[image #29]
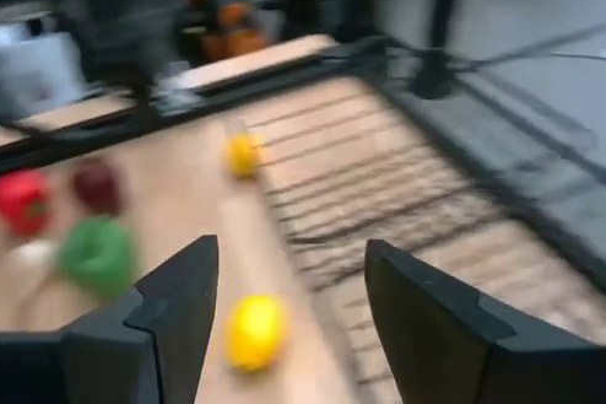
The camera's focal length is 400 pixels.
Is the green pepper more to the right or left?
left
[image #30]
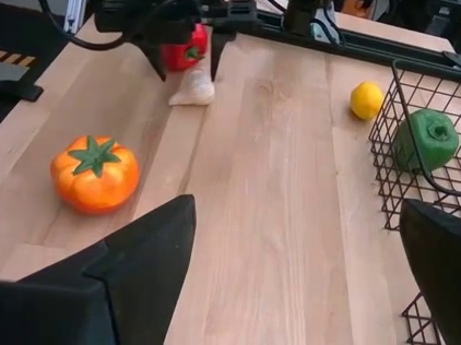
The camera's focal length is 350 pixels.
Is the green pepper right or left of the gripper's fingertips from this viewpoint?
right
